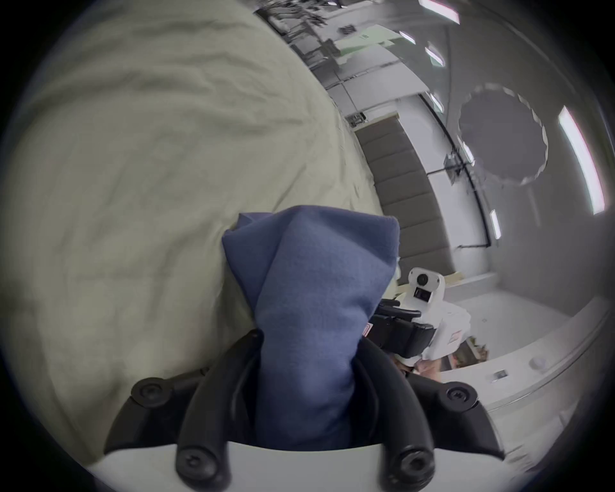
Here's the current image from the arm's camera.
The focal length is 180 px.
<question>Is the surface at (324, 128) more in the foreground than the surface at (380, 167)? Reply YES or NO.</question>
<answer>YES.</answer>
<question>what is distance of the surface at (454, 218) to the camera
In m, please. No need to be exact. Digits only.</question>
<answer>5.1</answer>
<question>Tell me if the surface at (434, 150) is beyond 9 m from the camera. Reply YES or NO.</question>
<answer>NO.</answer>
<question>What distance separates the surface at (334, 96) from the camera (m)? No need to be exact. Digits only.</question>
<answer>2.4</answer>
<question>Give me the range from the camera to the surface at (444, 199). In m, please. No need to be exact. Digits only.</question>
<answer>5.3</answer>
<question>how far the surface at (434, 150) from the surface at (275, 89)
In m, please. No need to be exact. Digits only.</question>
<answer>8.1</answer>
